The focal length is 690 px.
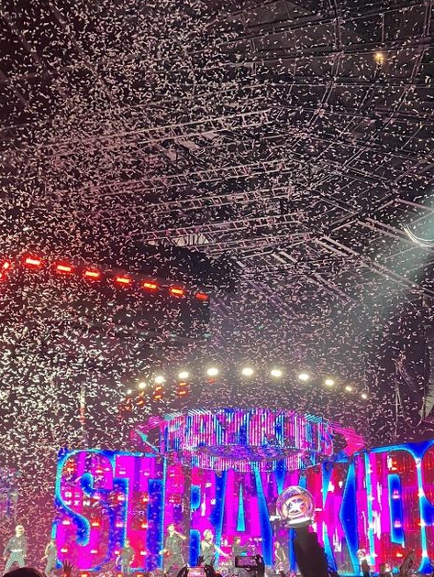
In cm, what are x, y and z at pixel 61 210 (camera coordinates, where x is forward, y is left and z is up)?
(1428, 320, 160)

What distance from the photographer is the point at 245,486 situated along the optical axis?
29659 millimetres

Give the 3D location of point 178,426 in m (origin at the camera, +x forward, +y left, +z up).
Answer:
(25.87, 1.46, -5.25)

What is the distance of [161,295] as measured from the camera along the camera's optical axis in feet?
50.4

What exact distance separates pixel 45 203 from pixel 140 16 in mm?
5425

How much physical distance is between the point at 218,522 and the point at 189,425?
215 inches

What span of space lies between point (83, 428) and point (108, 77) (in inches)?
759

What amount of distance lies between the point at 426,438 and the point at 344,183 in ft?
40.7

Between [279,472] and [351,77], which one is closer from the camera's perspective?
[351,77]

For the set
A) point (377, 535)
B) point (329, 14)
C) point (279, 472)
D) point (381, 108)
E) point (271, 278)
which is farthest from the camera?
point (279, 472)

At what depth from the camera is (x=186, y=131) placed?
11.8 m

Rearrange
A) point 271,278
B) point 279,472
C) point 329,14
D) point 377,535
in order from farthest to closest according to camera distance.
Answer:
point 279,472
point 377,535
point 271,278
point 329,14

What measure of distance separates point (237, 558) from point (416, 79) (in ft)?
23.5

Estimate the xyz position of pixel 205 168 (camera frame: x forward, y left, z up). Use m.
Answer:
(12.87, 0.22, 2.18)

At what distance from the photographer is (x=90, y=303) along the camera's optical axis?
16197mm

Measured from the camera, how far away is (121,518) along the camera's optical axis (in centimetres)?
2653

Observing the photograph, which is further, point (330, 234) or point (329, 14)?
point (330, 234)

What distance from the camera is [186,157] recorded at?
41.1 ft

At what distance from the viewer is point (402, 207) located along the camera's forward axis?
13.7 meters

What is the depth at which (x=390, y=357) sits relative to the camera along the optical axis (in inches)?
841

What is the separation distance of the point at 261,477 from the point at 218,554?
178 inches

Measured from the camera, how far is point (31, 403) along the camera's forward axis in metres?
26.7

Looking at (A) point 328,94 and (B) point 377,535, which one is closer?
(A) point 328,94
